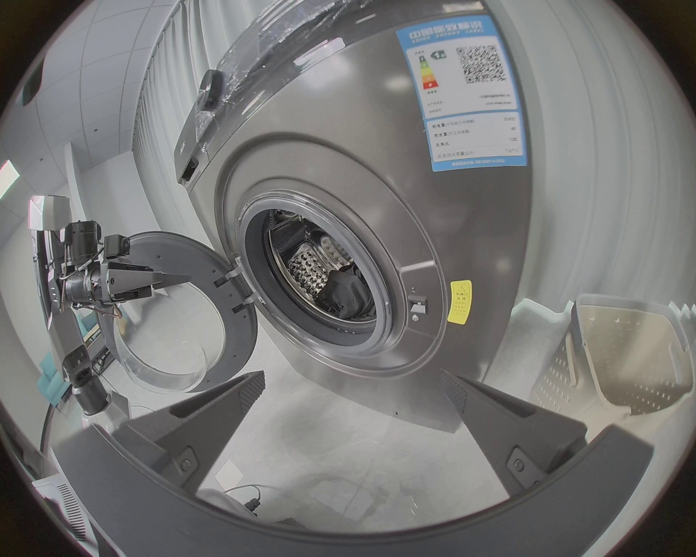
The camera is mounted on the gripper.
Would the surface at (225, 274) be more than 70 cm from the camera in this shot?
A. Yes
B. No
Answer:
B
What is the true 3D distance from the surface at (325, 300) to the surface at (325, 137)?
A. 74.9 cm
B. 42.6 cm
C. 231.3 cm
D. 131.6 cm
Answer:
B
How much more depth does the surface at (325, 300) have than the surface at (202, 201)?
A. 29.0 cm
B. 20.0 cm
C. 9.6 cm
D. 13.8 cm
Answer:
B
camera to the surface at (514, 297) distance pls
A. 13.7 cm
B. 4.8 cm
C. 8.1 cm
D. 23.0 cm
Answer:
A
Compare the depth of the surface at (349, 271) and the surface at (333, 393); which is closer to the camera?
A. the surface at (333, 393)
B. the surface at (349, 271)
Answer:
B
